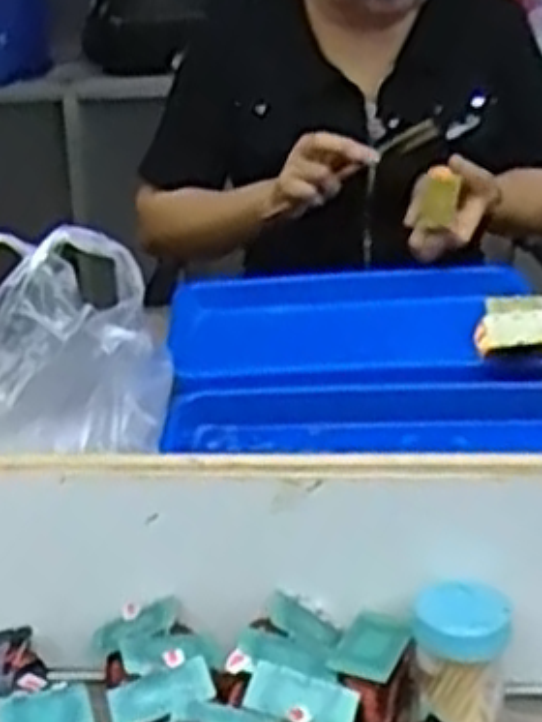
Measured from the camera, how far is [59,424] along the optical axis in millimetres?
719

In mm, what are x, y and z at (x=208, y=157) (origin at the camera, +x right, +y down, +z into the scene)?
(-75, -233, 1414)

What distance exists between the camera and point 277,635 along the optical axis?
1.972ft

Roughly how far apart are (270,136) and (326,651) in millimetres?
886

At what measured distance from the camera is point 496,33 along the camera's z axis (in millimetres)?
1344

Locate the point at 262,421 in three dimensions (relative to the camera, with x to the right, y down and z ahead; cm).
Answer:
(-0.8, 4.9, 98.4)

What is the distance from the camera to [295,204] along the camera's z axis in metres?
1.24

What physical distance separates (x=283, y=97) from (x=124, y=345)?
690mm

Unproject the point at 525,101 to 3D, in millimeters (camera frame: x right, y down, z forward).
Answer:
(277, -284, 1394)

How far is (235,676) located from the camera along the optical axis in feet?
1.89

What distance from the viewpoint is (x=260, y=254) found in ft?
5.03

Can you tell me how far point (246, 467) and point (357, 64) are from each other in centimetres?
82.1

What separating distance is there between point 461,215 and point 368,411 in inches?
13.78

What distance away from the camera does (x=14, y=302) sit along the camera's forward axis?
705 mm

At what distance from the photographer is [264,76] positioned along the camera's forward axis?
1.37 meters

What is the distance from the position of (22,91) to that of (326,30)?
0.85m

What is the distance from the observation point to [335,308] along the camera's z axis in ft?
4.07
